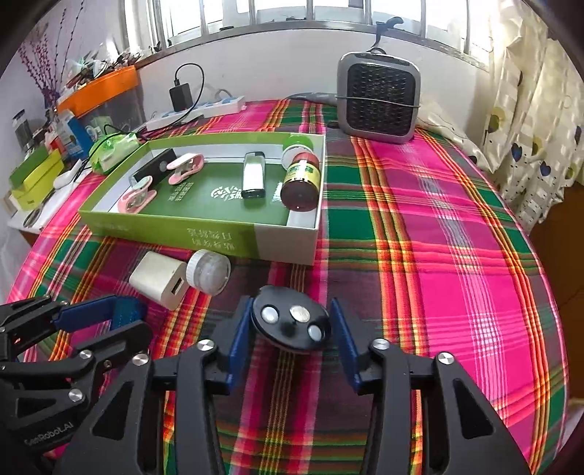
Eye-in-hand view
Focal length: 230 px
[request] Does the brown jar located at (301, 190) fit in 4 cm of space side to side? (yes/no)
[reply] Yes
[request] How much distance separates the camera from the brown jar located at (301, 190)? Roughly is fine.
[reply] I'd estimate 17 cm.
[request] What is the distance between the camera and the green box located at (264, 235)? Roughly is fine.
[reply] Roughly 13 cm from the viewpoint.
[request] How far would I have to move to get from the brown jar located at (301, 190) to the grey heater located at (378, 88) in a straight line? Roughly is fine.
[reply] Around 20 cm.
